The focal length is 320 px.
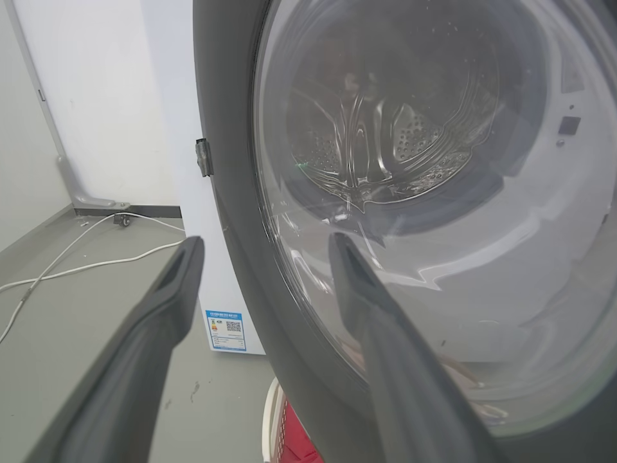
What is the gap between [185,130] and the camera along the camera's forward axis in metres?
0.387

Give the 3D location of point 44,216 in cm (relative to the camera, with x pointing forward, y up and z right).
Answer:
(99.1, 5.0, -90.4)

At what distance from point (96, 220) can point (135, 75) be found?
57.4 centimetres

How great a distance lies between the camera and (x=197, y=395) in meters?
0.589

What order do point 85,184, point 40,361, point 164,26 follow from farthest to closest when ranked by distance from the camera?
point 85,184, point 40,361, point 164,26

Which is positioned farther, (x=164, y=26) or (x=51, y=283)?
(x=51, y=283)

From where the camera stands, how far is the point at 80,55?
861 millimetres

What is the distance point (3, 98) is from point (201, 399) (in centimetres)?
99.8

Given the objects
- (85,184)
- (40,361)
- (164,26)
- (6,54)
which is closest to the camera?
(164,26)

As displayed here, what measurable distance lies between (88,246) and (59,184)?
0.884 feet

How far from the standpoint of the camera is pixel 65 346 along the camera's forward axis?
2.201ft

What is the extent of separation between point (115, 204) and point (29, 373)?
0.657 m

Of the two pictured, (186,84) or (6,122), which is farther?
(6,122)

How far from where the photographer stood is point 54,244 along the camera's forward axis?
3.295 ft

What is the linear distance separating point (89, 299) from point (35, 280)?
21.8cm

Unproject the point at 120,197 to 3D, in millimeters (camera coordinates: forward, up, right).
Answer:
(1127, 126, -709)

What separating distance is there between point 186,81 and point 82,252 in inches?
35.06

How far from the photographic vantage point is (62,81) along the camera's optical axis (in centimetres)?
90.5

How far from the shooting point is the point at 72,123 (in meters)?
0.978

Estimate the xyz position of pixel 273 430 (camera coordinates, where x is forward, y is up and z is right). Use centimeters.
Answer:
(40.1, -25.3, -4.5)

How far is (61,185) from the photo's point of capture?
1.050m

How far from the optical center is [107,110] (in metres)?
0.952

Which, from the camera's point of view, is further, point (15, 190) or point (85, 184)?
point (85, 184)
